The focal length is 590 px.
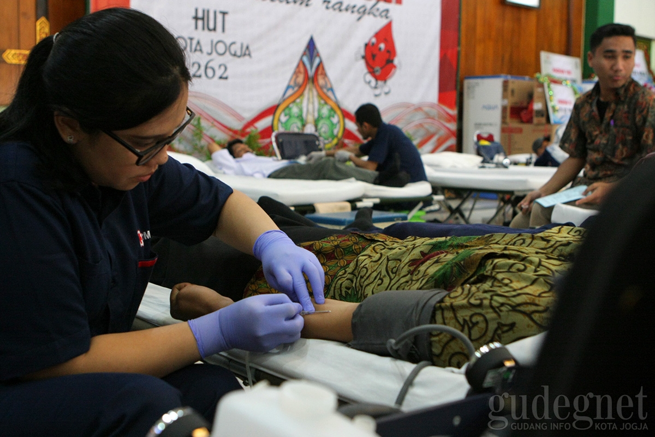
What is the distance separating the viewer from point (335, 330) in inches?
48.3

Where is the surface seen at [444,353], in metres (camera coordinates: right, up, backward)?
(0.21, -0.24, -1.05)

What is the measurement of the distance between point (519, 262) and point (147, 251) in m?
0.75

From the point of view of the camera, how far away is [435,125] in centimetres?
730

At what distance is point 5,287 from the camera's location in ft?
2.60

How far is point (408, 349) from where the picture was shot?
1.08 m

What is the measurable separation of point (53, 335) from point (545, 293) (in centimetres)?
80

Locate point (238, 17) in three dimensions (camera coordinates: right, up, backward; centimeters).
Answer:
(-83, 187, -546)

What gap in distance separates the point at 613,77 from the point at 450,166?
2891mm

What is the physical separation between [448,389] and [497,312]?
0.20 m

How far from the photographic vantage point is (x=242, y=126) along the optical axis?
5.55 metres

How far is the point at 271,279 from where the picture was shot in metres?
1.28

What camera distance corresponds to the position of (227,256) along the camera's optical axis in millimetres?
1634

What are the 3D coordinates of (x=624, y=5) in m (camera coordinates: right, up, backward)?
(4.63, 3.32, -9.18)

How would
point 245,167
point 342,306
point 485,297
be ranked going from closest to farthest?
point 485,297 < point 342,306 < point 245,167

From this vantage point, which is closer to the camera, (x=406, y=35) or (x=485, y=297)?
(x=485, y=297)

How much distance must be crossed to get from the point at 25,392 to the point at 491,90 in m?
7.19

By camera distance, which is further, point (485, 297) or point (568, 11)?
point (568, 11)

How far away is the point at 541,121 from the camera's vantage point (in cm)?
767

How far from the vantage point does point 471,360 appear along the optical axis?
2.23ft

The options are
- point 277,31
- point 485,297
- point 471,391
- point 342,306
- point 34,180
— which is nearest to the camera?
point 471,391

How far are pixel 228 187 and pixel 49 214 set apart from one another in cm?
63
